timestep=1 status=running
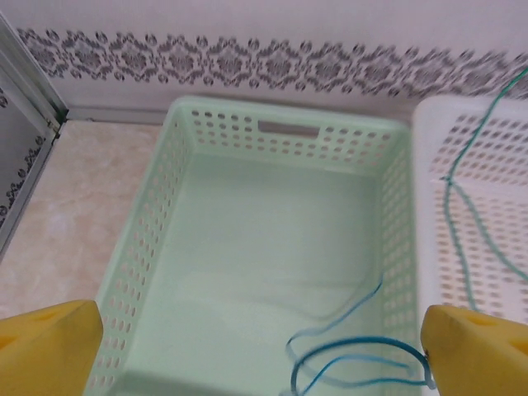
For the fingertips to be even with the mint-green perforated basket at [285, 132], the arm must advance 28.9 cm.
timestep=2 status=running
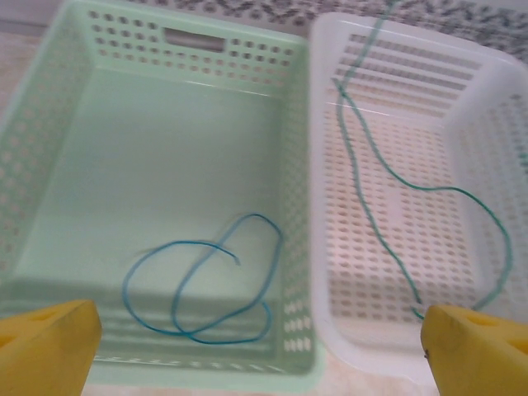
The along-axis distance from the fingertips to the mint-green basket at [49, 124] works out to 23.4 cm.
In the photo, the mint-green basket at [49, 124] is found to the left of the gripper.
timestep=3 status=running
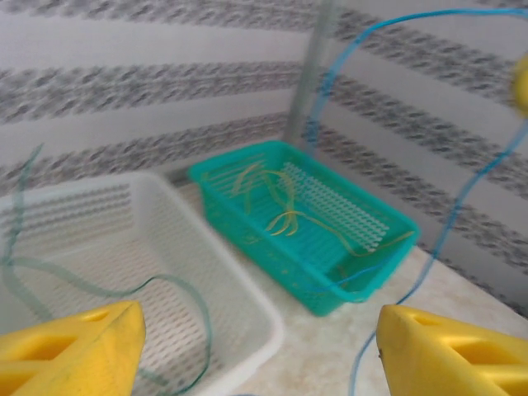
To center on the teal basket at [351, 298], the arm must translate right.
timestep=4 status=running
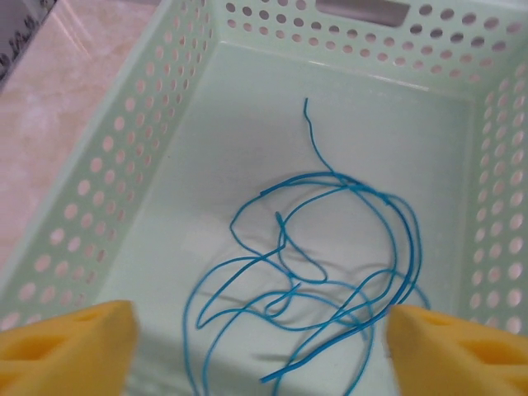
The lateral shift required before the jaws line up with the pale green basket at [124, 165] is 8.6 cm to the left.
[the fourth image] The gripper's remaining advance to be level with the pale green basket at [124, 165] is 12.3 cm.
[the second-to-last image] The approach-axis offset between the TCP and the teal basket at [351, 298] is 24.0 cm.
